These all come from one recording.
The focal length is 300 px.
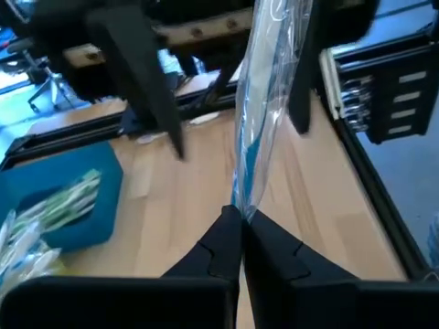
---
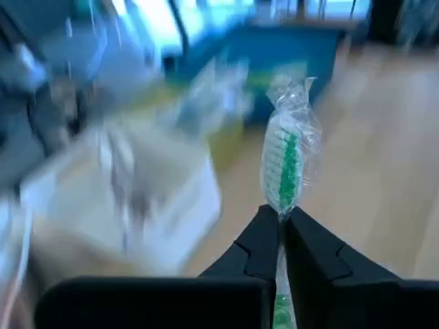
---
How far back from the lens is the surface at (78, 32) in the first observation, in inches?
6.0 inches

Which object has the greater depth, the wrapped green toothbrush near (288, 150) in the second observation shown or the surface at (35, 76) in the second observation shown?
the surface at (35, 76) in the second observation shown

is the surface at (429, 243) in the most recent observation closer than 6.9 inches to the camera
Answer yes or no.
no

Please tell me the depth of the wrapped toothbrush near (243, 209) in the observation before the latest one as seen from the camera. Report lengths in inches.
3.9 inches

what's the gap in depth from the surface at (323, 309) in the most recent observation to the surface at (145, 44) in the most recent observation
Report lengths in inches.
139.6 inches

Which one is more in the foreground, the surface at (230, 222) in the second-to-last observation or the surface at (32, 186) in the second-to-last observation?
the surface at (230, 222) in the second-to-last observation

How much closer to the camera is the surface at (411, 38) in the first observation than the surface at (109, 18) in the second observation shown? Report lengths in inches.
132.7 inches

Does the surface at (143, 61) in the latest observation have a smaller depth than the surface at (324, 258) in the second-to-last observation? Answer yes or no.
no

